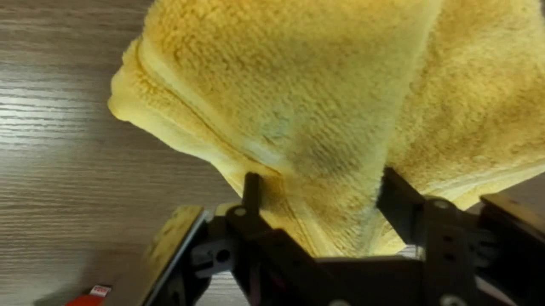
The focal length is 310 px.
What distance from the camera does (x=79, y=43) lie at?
136 mm

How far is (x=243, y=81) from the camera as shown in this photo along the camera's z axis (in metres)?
0.13

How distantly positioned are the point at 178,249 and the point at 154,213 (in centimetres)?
8.5

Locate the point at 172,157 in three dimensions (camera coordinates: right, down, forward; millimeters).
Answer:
(-51, 2, 158)

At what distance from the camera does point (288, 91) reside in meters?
0.13

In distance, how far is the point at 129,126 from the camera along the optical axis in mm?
151

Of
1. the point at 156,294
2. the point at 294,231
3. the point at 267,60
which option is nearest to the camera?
the point at 156,294

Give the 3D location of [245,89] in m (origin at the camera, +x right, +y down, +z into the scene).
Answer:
(-0.011, -0.027, 0.131)

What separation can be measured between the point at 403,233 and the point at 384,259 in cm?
4.2

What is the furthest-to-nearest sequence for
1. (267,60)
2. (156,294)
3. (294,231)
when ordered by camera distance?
(294,231), (267,60), (156,294)

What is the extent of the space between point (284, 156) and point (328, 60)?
0.149 feet

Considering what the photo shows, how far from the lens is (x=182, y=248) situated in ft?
0.32

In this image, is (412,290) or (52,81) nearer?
(412,290)

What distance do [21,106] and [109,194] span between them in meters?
0.06

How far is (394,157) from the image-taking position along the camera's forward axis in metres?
0.15

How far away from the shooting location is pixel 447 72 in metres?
0.14

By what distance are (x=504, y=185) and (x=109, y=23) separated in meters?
0.20

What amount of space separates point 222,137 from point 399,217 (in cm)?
8.2

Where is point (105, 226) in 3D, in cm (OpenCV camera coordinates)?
(-9.4, 4.1, 17.7)

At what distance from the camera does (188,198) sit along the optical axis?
167 millimetres

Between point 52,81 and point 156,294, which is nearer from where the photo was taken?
point 156,294

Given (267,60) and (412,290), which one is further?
(267,60)

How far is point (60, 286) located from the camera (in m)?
0.20
